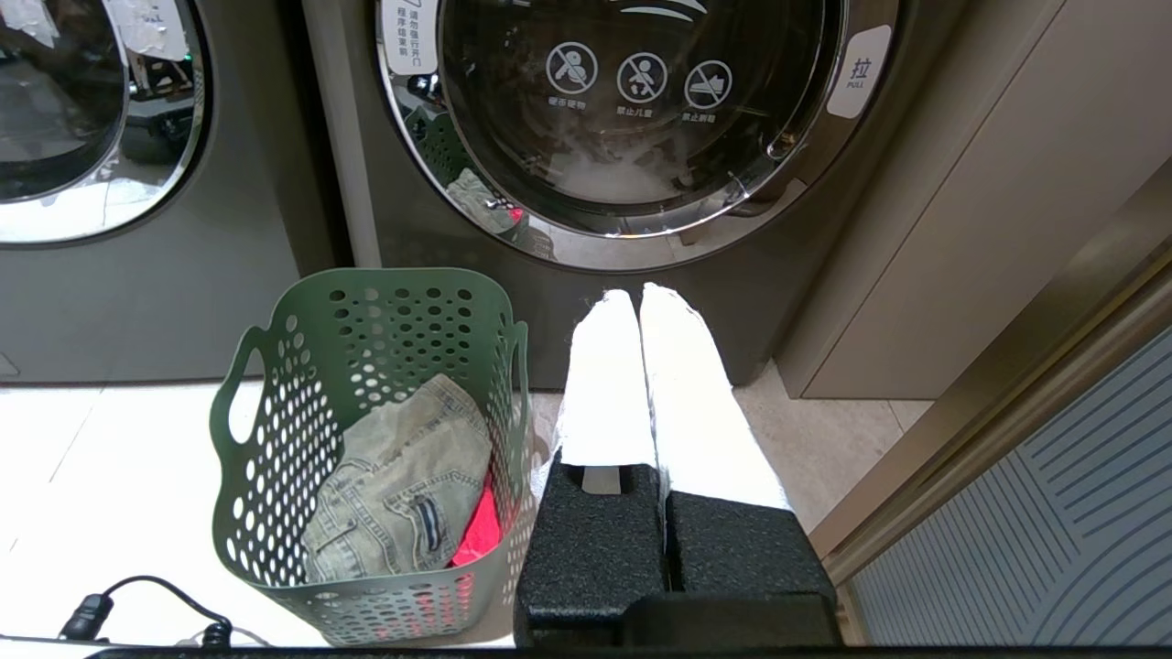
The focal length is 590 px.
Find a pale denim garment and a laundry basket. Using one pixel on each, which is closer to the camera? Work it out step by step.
Pale denim garment: at (400, 491), depth ≈ 73.5 cm
Laundry basket: at (372, 328), depth ≈ 82.4 cm
Comparison: 73.5 < 82.4
Closer: pale denim garment
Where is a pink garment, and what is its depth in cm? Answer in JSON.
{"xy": [486, 524], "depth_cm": 76.4}
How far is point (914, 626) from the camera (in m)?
0.66
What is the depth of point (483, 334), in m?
0.84
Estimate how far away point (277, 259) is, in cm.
81.9
